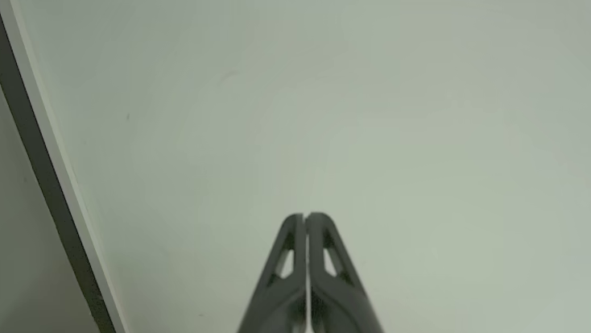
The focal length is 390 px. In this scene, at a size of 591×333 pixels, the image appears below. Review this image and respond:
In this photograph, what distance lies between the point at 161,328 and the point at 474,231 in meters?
0.737

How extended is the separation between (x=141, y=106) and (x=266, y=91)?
207 mm

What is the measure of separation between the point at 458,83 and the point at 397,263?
14.71 inches

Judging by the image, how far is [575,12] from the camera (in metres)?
0.561

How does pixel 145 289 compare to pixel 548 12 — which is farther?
pixel 145 289

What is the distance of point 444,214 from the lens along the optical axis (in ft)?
2.407

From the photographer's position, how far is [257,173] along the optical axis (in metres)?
0.706

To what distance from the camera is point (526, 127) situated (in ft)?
2.119

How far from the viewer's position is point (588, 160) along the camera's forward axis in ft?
2.185

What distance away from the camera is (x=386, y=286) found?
825 mm

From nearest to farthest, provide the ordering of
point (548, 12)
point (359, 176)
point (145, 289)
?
point (548, 12) < point (359, 176) < point (145, 289)

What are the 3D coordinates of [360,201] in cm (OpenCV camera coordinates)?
(12.1, 6.6, 72.8)

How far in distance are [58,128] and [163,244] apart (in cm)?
28.7

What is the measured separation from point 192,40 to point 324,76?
0.677 ft

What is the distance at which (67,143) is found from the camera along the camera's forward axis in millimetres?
692

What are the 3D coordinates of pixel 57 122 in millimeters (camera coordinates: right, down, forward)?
(-405, -74, 673)

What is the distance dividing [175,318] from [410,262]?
55.1cm

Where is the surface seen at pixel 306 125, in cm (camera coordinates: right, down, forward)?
(1.9, -6.8, 65.9)

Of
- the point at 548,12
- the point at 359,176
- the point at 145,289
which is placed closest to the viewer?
the point at 548,12

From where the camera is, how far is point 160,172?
27.99 inches

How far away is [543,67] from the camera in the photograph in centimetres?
59.9

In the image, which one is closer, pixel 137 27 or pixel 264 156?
pixel 137 27
